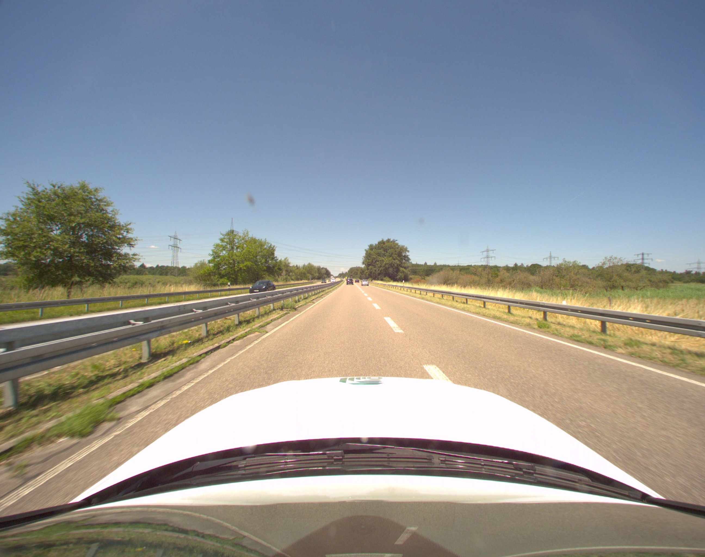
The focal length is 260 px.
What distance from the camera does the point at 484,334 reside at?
7134 mm

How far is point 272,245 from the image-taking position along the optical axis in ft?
230

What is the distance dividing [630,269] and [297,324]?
6616 cm

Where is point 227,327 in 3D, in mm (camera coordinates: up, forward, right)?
(-1519, 8034, -3965)

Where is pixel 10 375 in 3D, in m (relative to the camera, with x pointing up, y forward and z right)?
(-1.05, 2.84, -3.73)

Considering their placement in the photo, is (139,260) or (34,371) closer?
(34,371)

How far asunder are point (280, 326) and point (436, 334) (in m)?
4.97

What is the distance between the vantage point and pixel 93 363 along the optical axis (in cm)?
475

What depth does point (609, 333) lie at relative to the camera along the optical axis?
6.57m

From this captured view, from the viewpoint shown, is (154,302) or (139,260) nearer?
(154,302)

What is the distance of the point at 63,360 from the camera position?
3.37 metres

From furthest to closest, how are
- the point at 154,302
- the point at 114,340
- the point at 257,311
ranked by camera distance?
the point at 154,302
the point at 257,311
the point at 114,340

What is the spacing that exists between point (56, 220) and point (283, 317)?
22.8m

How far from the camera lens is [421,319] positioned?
9.86 m

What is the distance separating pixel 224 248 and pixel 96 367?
55946 millimetres

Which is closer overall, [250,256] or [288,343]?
[288,343]

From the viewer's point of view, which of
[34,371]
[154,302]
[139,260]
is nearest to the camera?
[34,371]

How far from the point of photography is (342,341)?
6.45 m

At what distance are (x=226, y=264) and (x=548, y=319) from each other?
187 feet

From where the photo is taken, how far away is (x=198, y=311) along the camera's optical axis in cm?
732

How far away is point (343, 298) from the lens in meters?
21.9

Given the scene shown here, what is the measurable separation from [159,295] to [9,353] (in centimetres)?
1949

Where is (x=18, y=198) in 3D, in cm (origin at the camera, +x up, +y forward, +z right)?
(608, 2083, -2673)
